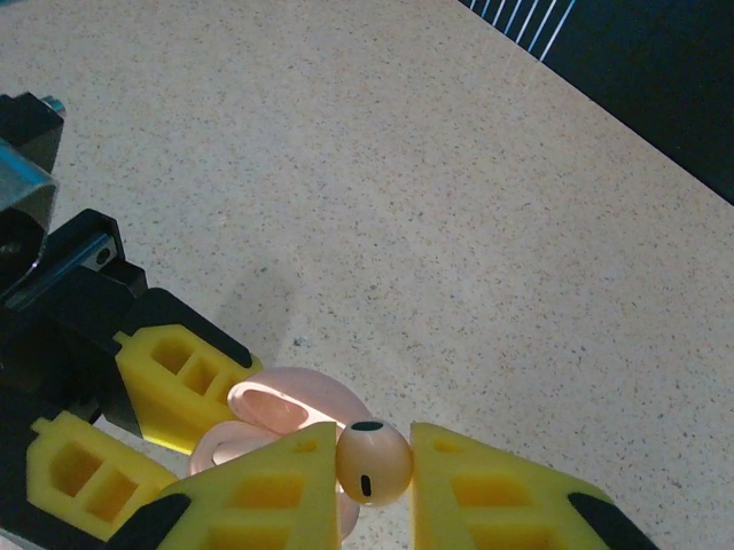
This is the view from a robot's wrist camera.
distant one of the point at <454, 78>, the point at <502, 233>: point at <454, 78>
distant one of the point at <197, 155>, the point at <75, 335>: point at <197, 155>
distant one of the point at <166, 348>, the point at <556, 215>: point at <556, 215>
